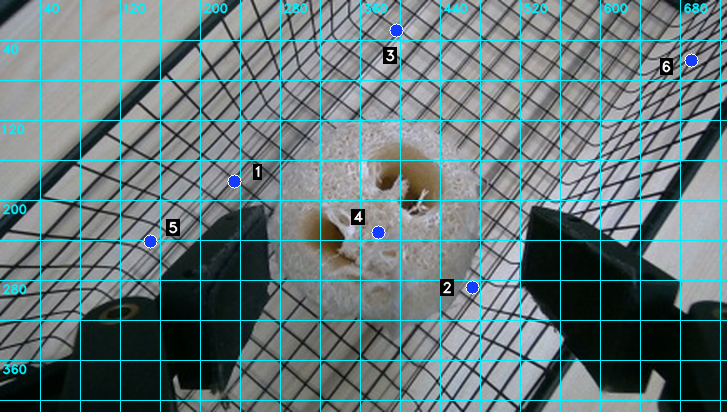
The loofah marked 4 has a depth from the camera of 10 centimetres.
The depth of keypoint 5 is 18 centimetres.
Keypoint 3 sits 20 centimetres from the camera.
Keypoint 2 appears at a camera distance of 18 centimetres.
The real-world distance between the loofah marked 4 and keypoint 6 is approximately 23 centimetres.
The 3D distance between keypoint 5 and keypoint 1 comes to 5 centimetres.
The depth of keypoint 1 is 19 centimetres.
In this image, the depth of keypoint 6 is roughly 21 centimetres.
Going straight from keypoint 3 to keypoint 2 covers 14 centimetres.
